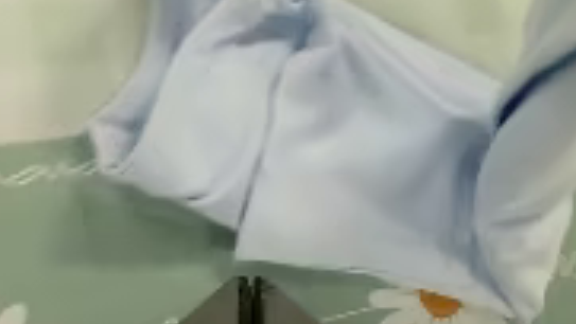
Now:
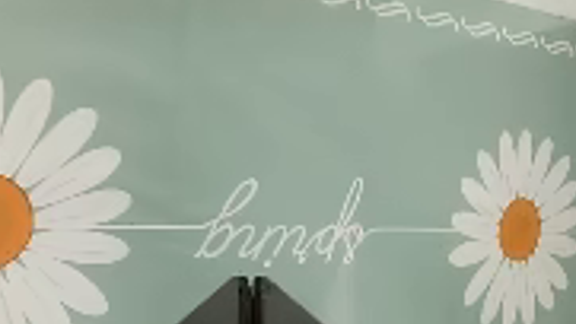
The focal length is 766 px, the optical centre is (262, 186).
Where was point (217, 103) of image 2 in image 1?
[126, 267]
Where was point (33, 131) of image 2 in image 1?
out of view
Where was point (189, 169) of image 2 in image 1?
out of view
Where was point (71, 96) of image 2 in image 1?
[2, 299]
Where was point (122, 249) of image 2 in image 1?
out of view
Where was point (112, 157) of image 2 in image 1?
out of view
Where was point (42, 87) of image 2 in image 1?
out of view
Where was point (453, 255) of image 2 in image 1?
out of view
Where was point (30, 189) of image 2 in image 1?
out of view
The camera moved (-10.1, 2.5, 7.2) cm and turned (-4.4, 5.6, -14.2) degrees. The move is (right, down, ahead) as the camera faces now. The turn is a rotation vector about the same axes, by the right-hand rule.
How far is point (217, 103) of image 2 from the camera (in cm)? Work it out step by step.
In image 1: (126, 267)
Lens distortion: small
Corrected for the turn = (126, 267) rotated by (4.4, -5.6, 14.2) degrees = (40, 164)
Parallax in x = 40 - 217 = -177 px
Pixels from centre = 40 - 262 = -222 px
Depth = (focal length * move right - pixels from centre * move ahead) / parallax = (766 * (-10.1) - (-222) * 7.2) / (-177) = (-7736.6 - (-1598.4)) / (-177) = -6138.2 / (-177) = 34.7 cm
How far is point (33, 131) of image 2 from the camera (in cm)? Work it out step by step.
In image 1: out of view, so can't triangulate
Depth: about 29.7 cm
